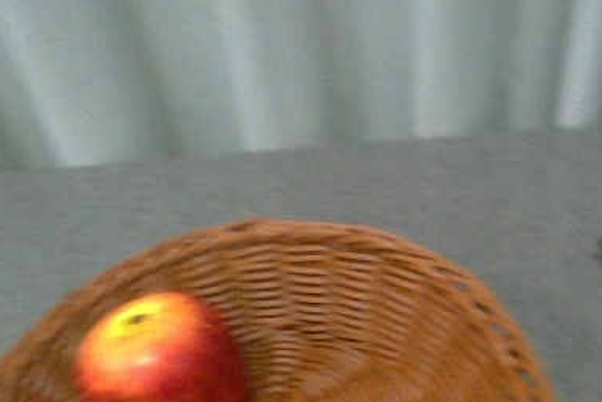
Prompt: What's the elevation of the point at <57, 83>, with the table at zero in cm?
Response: 7 cm

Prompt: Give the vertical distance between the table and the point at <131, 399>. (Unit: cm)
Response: 7 cm

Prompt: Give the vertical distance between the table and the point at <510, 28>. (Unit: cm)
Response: 8 cm

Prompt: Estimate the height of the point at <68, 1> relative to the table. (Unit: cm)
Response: 13 cm

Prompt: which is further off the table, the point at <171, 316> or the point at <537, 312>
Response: The point at <171, 316>

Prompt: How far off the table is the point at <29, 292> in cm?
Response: 0 cm

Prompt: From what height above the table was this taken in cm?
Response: 26 cm

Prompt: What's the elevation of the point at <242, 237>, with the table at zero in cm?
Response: 7 cm

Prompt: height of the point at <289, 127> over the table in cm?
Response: 2 cm

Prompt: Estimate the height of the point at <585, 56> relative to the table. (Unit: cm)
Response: 6 cm

